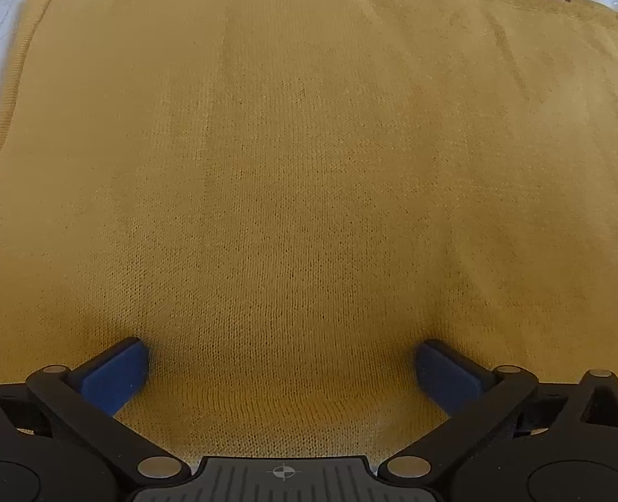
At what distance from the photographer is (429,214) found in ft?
0.47

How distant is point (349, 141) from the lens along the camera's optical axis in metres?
0.15

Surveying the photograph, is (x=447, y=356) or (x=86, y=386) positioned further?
(x=447, y=356)

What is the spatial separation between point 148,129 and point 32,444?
0.12 m

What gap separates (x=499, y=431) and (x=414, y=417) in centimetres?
5.5

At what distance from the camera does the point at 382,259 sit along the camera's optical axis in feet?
0.44

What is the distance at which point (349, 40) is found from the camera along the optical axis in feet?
0.55

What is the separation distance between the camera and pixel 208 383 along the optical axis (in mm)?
123

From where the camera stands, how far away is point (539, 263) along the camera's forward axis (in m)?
0.14

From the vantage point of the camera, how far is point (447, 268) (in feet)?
0.45

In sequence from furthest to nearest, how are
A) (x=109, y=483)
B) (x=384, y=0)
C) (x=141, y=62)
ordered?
(x=384, y=0), (x=141, y=62), (x=109, y=483)

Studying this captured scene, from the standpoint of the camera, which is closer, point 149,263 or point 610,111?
point 149,263

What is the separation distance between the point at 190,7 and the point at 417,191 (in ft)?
0.44

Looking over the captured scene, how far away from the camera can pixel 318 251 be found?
0.442ft

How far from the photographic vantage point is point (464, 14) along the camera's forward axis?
0.18 meters

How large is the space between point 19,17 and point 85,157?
124 millimetres

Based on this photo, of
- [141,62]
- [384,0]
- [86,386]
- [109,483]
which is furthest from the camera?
[384,0]

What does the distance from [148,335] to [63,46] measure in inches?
5.70

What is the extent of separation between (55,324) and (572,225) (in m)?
0.20

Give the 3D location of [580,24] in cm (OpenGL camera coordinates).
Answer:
(16.6, 13.5, -18.8)

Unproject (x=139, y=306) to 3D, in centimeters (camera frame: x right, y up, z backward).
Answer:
(-5.4, -1.8, -12.6)

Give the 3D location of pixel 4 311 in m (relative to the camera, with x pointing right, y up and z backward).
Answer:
(-0.108, -0.022, -0.121)
